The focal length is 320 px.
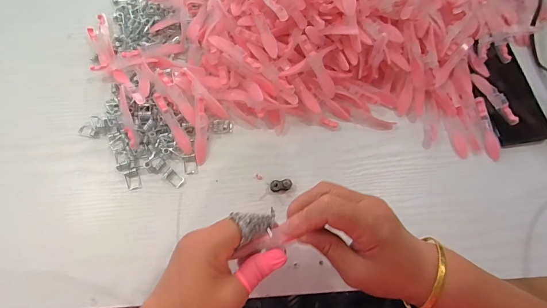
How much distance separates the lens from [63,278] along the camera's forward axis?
1.062 ft

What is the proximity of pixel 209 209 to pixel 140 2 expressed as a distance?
0.31 meters

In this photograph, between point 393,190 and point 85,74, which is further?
point 85,74

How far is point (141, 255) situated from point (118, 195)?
2.90 inches

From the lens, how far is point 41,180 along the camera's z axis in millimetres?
364

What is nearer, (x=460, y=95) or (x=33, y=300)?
(x=33, y=300)

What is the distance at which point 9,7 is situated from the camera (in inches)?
18.45

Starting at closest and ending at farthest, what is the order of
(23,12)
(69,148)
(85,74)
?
1. (69,148)
2. (85,74)
3. (23,12)

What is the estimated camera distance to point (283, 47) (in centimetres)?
38.4

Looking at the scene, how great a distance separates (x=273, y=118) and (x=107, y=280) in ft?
0.81

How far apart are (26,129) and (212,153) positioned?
22.8cm

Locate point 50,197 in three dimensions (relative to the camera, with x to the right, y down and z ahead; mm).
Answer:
(-249, 49, 357)

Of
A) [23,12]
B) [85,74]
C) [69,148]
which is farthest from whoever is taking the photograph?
[23,12]

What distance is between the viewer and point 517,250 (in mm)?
356

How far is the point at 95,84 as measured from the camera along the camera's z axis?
411 millimetres

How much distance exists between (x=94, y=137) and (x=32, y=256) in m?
0.14

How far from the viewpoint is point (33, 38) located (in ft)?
1.45

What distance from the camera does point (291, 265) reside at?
33.4 centimetres

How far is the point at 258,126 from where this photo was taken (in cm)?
39.2

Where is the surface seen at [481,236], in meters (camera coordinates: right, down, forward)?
(0.232, 0.092, 0.359)

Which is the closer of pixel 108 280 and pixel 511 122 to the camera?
pixel 108 280

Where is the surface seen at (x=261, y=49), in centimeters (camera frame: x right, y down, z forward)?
(-1.4, -12.4, 38.0)

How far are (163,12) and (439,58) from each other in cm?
36.4
